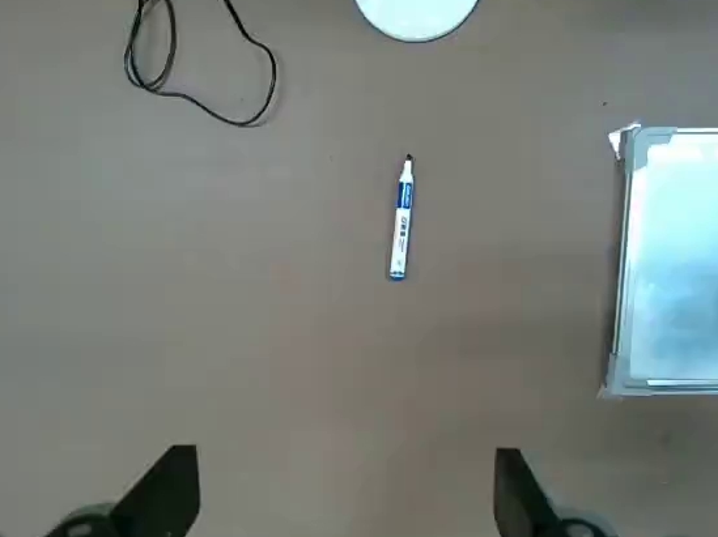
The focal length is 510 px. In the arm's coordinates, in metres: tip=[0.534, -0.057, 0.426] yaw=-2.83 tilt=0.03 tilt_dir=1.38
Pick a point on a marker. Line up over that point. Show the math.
Marker: pixel (407, 182)
Where the gripper would land: (380, 278)
Offset right in the image ≈ 0.030 m
Offset up in the image ≈ 0.106 m
Image right, in the arm's axes = (cos(yaw), sin(yaw)) = (cos(-2.83), sin(-2.83)) = (-0.952, -0.307)
Image up, in the arm's axes = (-sin(yaw), cos(yaw)) = (0.307, -0.952)
Move = offset right × image right + offset up × image up = 0.030 × (-0.952, -0.307) + 0.106 × (0.307, -0.952) = (0.004, -0.110) m
Goal = tip + move = (0.534, -0.057) + (0.004, -0.110) = (0.538, -0.167) m
Distance to move = √(0.004² + (-0.110)²) = 0.110 m
Lined up before moving (within 0.02 m)? 0.110 ≥ 0.02, so no
